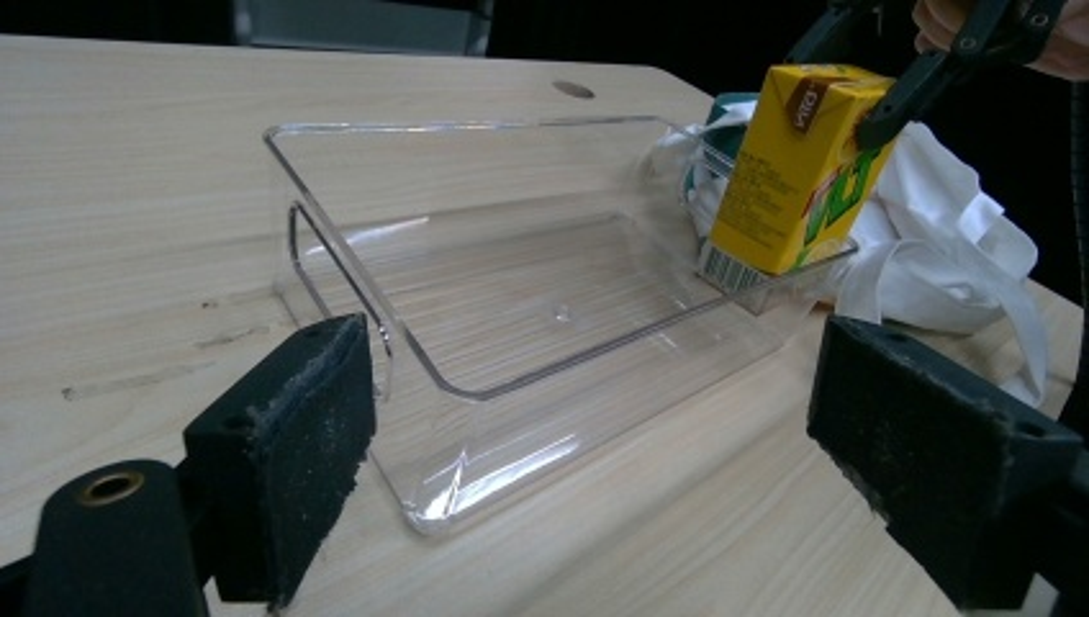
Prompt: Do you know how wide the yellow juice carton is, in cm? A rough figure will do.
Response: 6 centimetres.

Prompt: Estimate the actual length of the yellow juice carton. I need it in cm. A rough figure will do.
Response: 10 centimetres.

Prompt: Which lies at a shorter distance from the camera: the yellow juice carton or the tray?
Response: The yellow juice carton.

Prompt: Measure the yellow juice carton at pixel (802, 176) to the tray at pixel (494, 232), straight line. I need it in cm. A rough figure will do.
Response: 19 centimetres.

